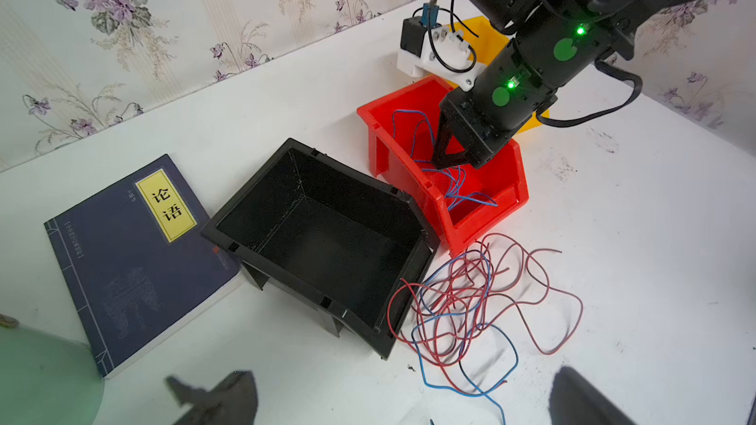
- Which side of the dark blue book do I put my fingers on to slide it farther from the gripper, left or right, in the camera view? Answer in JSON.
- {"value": "right"}
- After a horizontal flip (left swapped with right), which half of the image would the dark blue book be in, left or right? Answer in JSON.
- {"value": "right"}
